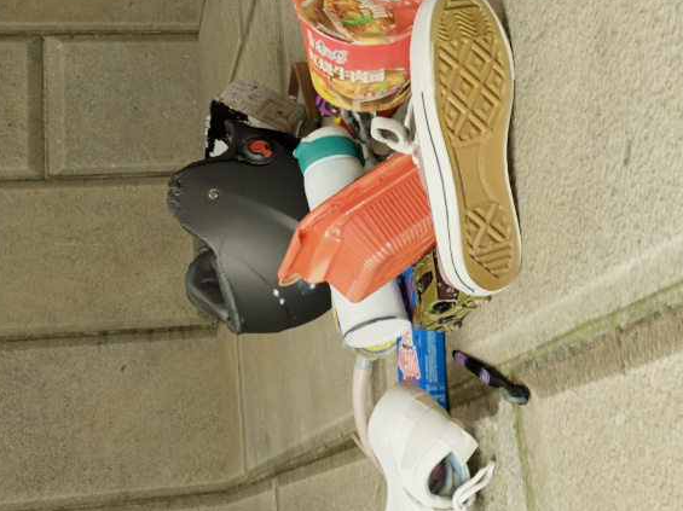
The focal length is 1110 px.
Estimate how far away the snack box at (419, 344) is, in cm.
108.5
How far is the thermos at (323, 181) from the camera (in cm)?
110.6
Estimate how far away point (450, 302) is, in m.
0.947
